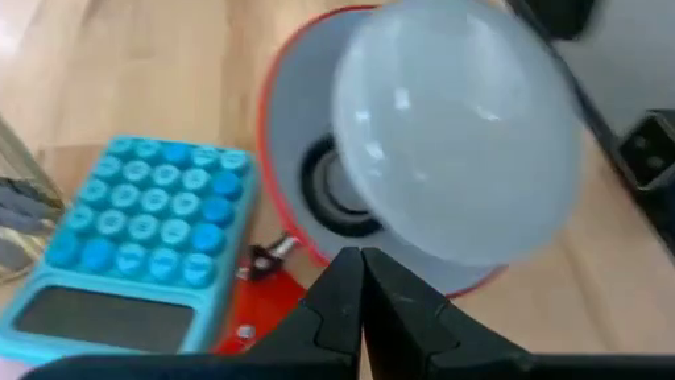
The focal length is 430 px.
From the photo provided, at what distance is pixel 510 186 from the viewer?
0.421ft

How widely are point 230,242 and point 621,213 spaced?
0.903 ft

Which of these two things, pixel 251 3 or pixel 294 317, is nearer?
pixel 294 317

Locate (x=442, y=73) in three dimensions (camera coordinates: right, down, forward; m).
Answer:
(0.030, -0.034, 0.126)

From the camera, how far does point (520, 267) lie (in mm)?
281

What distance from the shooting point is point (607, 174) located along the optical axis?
331 mm

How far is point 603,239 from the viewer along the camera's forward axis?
297 mm

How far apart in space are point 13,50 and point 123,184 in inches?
8.55

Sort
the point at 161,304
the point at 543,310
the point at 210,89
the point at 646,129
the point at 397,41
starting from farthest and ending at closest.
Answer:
1. the point at 210,89
2. the point at 646,129
3. the point at 543,310
4. the point at 161,304
5. the point at 397,41

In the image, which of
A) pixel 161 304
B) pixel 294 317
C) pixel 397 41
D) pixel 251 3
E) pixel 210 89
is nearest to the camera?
pixel 294 317

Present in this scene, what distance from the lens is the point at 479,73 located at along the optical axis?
12.8cm

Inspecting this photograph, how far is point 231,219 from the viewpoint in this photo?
0.861ft

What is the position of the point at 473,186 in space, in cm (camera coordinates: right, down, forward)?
(3.9, -0.1, 12.5)

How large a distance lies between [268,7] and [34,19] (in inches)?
8.85

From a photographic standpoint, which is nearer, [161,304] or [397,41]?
[397,41]

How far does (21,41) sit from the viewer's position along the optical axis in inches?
14.83

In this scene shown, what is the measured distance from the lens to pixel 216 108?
34.5cm

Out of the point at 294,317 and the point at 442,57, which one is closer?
the point at 294,317

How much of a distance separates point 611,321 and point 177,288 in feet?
0.84

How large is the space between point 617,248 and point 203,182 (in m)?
0.28

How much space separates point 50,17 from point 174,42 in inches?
5.11

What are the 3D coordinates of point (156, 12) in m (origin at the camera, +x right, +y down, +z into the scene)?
(-0.181, -0.177, 0.417)

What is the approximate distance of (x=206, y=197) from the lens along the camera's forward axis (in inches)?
10.70
